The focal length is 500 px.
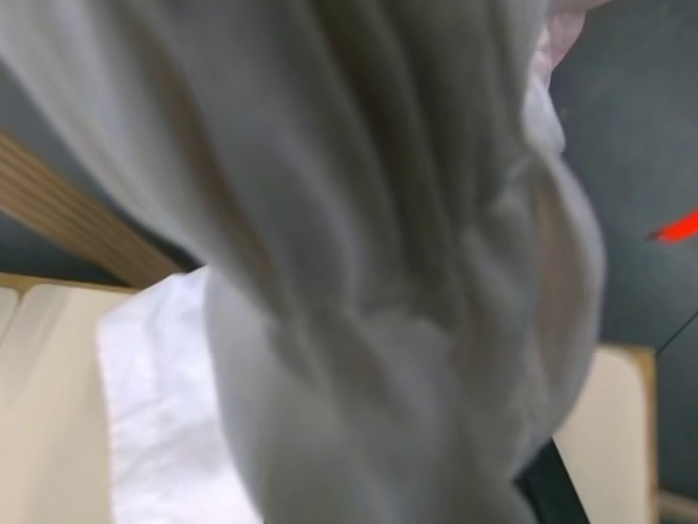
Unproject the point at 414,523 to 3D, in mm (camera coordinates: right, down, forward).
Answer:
(10, 40, 76)

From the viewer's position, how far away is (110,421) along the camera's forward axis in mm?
276

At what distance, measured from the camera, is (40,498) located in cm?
26.7

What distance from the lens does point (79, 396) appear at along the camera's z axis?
290 millimetres

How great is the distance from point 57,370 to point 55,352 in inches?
0.52

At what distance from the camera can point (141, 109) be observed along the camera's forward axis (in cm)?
6.0

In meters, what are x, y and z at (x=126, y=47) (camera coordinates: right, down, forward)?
(-0.025, -0.025, 0.055)

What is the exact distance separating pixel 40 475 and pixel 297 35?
0.297 meters

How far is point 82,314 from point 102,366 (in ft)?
0.154

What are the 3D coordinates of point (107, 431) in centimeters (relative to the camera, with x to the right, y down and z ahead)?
(-13.5, 9.5, 27.3)

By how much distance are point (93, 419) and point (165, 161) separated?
27.0 centimetres

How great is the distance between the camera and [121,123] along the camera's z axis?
5.5 cm

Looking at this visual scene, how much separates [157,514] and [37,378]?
0.434 ft

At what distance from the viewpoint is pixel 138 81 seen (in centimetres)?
6.2

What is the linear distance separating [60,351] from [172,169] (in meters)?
0.300

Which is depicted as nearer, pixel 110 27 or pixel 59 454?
pixel 110 27

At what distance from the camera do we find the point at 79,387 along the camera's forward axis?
0.963ft

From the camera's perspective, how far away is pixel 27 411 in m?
0.298

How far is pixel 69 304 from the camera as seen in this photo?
1.084 ft
